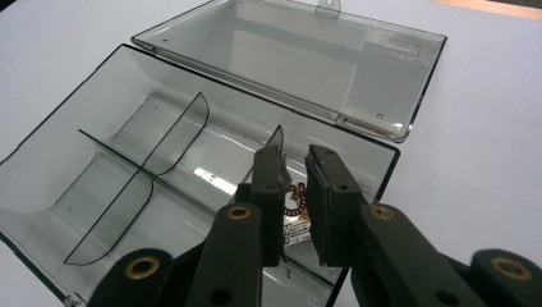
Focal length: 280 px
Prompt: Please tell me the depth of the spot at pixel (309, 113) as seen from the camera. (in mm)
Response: The depth is 135 mm.

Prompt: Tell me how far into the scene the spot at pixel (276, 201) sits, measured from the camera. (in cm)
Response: Somewhere near 8.0 cm.

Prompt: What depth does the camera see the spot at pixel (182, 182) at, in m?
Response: Roughly 0.174 m from the viewpoint.

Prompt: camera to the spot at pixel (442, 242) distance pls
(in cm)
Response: 14.0 cm, roughly.

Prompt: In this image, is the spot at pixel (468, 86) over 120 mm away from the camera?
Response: Yes

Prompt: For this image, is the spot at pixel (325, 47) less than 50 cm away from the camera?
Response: Yes

